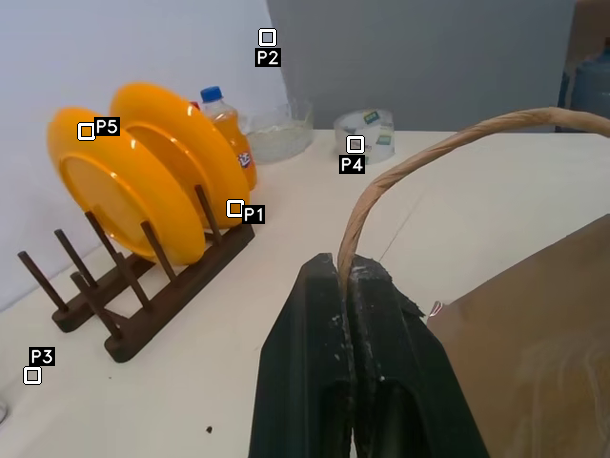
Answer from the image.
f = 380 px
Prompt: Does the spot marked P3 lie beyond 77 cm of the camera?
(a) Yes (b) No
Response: (b) No

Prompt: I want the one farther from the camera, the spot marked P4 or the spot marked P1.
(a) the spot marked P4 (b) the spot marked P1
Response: (a) the spot marked P4

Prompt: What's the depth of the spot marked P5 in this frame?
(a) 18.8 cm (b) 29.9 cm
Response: (b) 29.9 cm

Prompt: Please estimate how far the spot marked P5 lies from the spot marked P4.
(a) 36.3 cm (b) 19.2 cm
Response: (a) 36.3 cm

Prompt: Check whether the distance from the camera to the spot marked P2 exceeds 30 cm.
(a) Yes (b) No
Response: (a) Yes

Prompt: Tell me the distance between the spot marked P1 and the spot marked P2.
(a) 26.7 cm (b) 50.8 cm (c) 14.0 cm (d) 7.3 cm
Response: (b) 50.8 cm

